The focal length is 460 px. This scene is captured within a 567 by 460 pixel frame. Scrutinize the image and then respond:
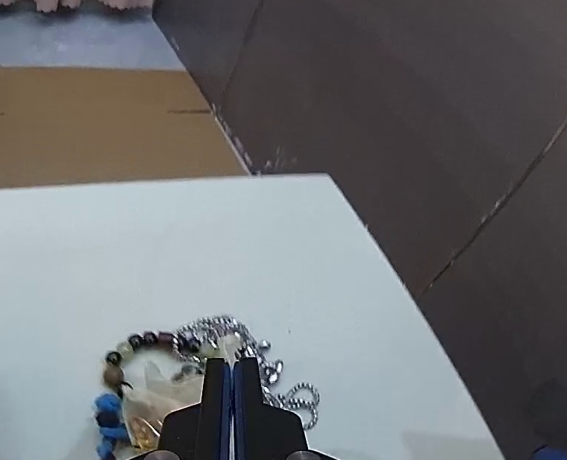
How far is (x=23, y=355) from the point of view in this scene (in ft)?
0.602

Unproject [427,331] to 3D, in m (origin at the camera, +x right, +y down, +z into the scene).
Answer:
(0.100, 0.068, 0.302)

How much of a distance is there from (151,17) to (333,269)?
160.5 centimetres

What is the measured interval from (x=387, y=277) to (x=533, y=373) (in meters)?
0.405

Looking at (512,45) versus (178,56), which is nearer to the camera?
(512,45)

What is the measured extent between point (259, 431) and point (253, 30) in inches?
43.58

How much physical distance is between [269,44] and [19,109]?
2.052 ft

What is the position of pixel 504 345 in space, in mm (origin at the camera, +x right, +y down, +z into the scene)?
(328, 163, 602)

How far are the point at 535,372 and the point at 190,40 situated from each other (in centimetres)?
127.8

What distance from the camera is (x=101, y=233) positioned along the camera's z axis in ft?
0.824

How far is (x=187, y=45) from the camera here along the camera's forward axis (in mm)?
1355

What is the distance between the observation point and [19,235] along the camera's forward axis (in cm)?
22.6

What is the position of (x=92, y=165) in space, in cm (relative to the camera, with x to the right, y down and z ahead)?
(-40.8, -14.4, 92.4)

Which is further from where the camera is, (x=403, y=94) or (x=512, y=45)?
(x=403, y=94)

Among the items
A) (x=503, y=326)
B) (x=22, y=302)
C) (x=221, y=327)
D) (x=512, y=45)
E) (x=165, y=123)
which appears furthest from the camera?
(x=165, y=123)

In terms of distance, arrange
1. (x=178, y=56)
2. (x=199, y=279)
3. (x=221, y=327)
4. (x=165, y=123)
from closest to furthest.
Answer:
(x=221, y=327), (x=199, y=279), (x=165, y=123), (x=178, y=56)

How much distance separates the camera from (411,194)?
28.90 inches

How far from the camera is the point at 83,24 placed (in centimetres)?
137.0

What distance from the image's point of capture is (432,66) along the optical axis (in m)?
0.673

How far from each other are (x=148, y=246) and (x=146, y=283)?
28mm

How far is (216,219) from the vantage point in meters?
0.297

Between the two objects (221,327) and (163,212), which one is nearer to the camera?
(221,327)

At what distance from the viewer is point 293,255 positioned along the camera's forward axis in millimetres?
302
